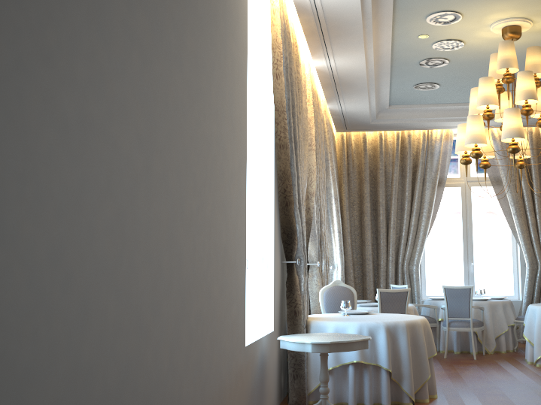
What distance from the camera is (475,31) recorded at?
8.20 meters

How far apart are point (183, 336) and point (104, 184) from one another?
1.28 m

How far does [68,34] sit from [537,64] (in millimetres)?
6745

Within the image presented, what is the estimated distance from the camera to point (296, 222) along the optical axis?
275 inches

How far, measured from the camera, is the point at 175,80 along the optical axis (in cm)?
353

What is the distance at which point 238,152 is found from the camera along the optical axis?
5.04 metres

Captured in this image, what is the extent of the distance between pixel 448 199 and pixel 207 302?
1623 cm

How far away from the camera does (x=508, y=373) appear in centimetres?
858

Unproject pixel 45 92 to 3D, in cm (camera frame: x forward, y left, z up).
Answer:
(217, 72, 35)

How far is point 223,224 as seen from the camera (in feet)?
14.9

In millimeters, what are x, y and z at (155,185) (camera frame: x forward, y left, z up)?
(3199, 544, 79)

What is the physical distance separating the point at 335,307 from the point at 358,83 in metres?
3.32

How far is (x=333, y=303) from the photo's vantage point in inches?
333

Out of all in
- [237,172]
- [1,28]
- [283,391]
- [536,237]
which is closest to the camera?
[1,28]

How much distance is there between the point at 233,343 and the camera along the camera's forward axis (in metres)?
4.80

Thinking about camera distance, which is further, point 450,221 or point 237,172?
point 450,221

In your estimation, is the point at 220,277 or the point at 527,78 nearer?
the point at 220,277

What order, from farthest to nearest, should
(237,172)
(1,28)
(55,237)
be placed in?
(237,172), (55,237), (1,28)

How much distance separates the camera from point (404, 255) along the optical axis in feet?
41.3

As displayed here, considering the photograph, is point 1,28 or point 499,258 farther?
point 499,258

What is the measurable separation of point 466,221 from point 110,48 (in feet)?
36.9

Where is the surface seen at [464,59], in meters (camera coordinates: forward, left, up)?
(9.30, -2.76, 2.03)

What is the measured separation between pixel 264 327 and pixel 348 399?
3.65ft
